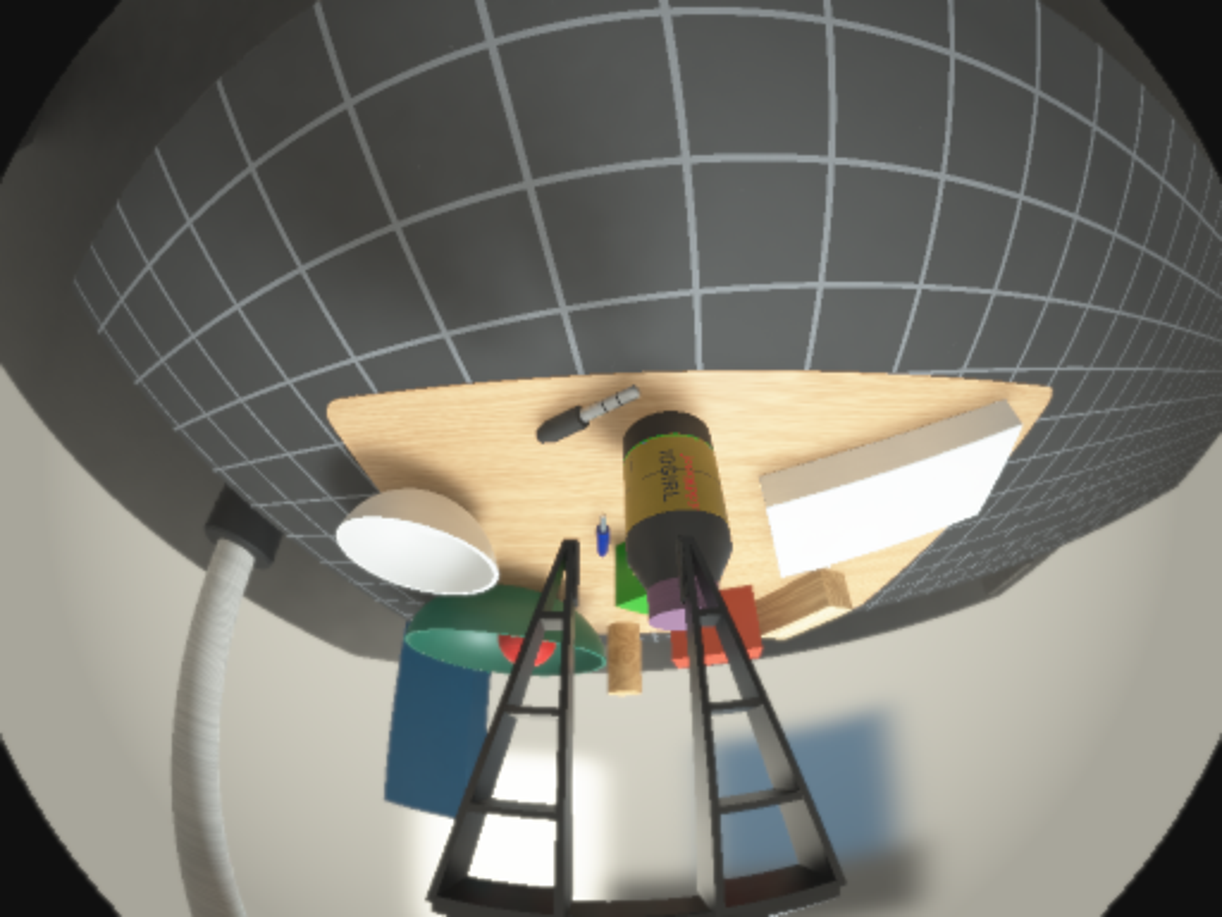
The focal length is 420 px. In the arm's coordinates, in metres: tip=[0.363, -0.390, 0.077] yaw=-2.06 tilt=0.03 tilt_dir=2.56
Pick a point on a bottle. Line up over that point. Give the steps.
Bottle: at (671, 507)
Spot straight below the gripper: (623, 404)
Error right in the image ~ 0.019 m
Error up in the image ~ -0.014 m
Image right, in the arm's axes = (cos(yaw), sin(yaw)) = (cos(-2.06), sin(-2.06)) = (-0.470, -0.883)
Image up, in the arm's axes = (-sin(yaw), cos(yaw)) = (0.883, -0.470)
Move = error right * image right + error up * image up = 0.019 * (-0.470, -0.883) + (-0.014) * (0.883, -0.470) = (-0.021, -0.010) m
Target = tip + move = (0.363, -0.390) + (-0.021, -0.010) = (0.342, -0.400) m
Distance to move = sqrt((-0.021)**2 + (-0.010)**2) = 0.023 m
Lined up to begin with (within 0.02 m)? 0.023 >= 0.02, so no
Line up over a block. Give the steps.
Block: at (743, 617)
Spot straight below the gripper: (623, 404)
Error right in the image ~ 0.114 m
Error up in the image ~ -0.245 m
Image right, in the arm's axes = (cos(yaw), sin(yaw)) = (cos(-2.06), sin(-2.06)) = (-0.470, -0.883)
Image up, in the arm's axes = (-sin(yaw), cos(yaw)) = (0.883, -0.470)
Move = error right * image right + error up * image up = 0.114 * (-0.470, -0.883) + (-0.245) * (0.883, -0.470) = (-0.270, 0.014) m
Target = tip + move = (0.363, -0.390) + (-0.270, 0.014) = (0.093, -0.376) m
Distance to move = sqrt((-0.270)**2 + 0.014**2) = 0.270 m
Lined up to begin with (within 0.02 m)? 0.270 >= 0.02, so no
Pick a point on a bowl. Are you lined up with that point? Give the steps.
Bowl: at (497, 617)
Spot straight below the gripper: (623, 404)
Error right in the image ~ -0.095 m
Error up in the image ~ -0.177 m
Image right, in the arm's axes = (cos(yaw), sin(yaw)) = (cos(-2.06), sin(-2.06)) = (-0.470, -0.883)
Image up, in the arm's axes = (-sin(yaw), cos(yaw)) = (0.883, -0.470)
Move = error right * image right + error up * image up = -0.095 * (-0.470, -0.883) + (-0.177) * (0.883, -0.470) = (-0.112, 0.167) m
Target = tip + move = (0.363, -0.390) + (-0.112, 0.167) = (0.251, -0.223) m
Distance to move = sqrt((-0.112)**2 + 0.167**2) = 0.201 m
Lined up (within 0.02 m)? 0.201 >= 0.02, so no
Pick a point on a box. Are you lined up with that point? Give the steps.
Box: at (886, 488)
Spot straight below the gripper: (623, 404)
Error right in the image ~ 0.158 m
Error up in the image ~ -0.052 m
Image right, in the arm's axes = (cos(yaw), sin(yaw)) = (cos(-2.06), sin(-2.06)) = (-0.470, -0.883)
Image up, in the arm's axes = (-sin(yaw), cos(yaw)) = (0.883, -0.470)
Move = error right * image right + error up * image up = 0.158 * (-0.470, -0.883) + (-0.052) * (0.883, -0.470) = (-0.120, -0.115) m
Target = tip + move = (0.363, -0.390) + (-0.120, -0.115) = (0.243, -0.505) m
Distance to move = sqrt((-0.120)**2 + (-0.115)**2) = 0.166 m
Lined up (within 0.02 m)? 0.166 >= 0.02, so no
